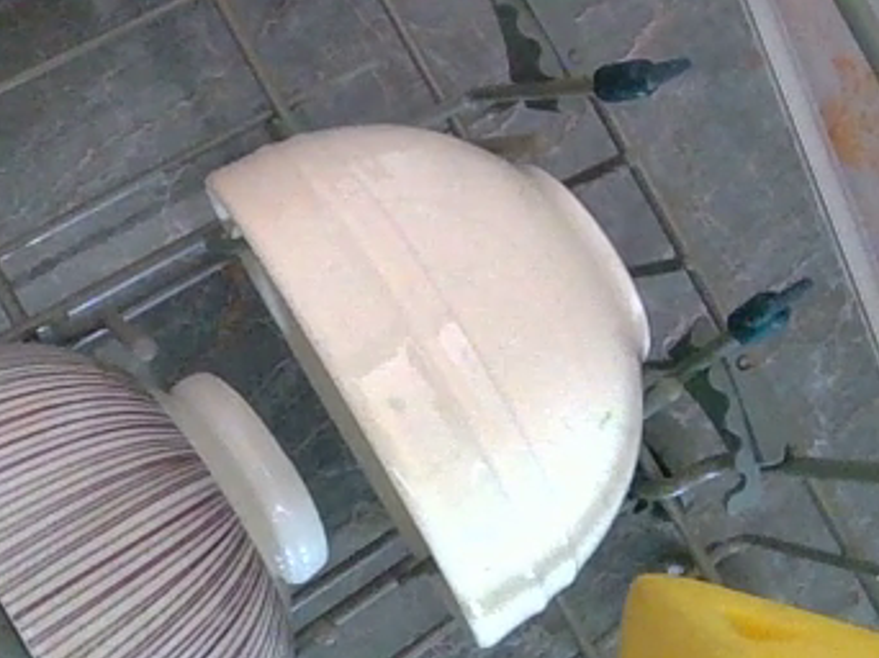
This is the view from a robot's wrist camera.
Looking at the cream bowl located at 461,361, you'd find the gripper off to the left in this shot.
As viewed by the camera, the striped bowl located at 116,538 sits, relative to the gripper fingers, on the left.
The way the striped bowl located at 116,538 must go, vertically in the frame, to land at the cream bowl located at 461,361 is up.
